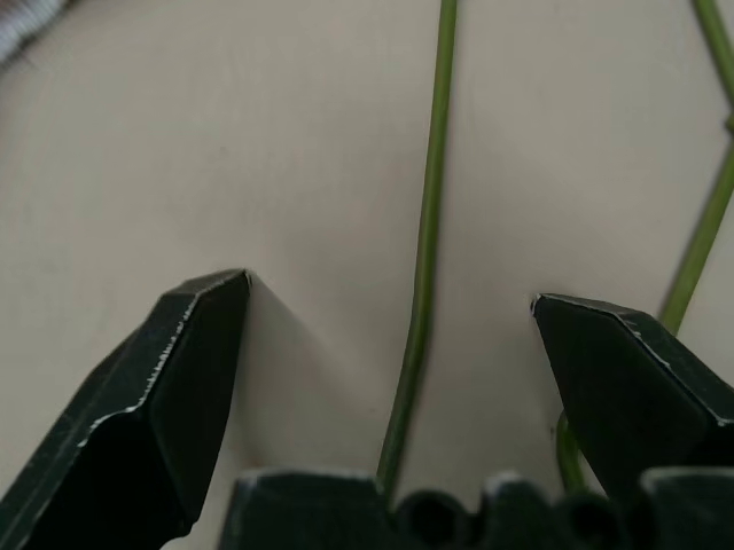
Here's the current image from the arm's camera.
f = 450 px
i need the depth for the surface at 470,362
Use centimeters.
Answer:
9.7
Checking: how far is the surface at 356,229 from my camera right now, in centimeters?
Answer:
10.5
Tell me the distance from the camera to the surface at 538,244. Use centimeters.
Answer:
10.2
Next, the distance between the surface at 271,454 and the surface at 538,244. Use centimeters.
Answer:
7.4
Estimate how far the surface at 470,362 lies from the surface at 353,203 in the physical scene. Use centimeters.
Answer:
4.5
